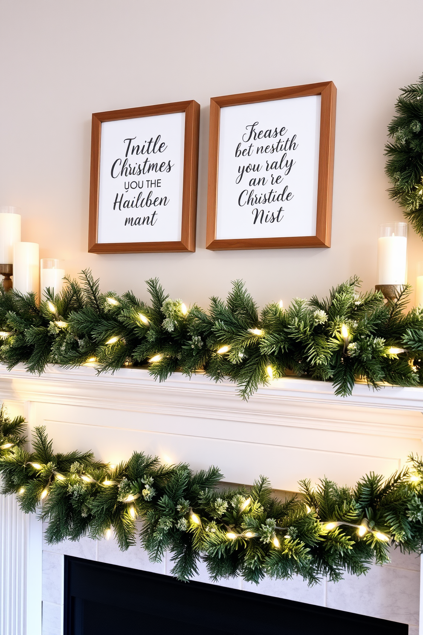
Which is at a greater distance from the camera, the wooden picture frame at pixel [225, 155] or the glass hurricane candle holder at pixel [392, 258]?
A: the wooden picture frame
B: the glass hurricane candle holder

A

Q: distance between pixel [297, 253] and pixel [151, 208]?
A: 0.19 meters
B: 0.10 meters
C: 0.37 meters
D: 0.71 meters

C

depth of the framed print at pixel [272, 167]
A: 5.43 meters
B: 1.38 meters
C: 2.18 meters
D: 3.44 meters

B

